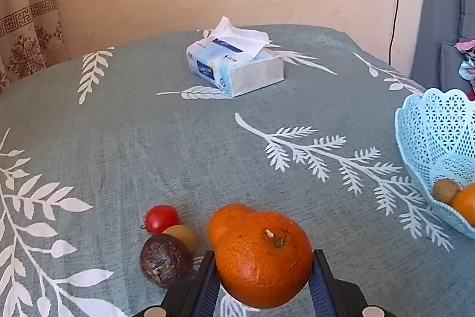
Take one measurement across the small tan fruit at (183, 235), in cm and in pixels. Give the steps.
Real size ≈ 2.3 cm
Edge pixels: (170, 226), (196, 244)
Apparent size = √((196 - 170)² + (244 - 226)²) = 32 px
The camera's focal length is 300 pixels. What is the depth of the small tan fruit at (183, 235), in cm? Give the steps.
Depth = focal length × real size / apparent size = 300 × 2.3 / 32 = 21.6 cm
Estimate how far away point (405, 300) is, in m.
0.184
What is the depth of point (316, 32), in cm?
54.2
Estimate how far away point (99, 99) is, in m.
0.375
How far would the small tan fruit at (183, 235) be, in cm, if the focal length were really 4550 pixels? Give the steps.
Depth = focal length × real size / apparent size = 4550 × 2.3 / 32 = 327.0 cm
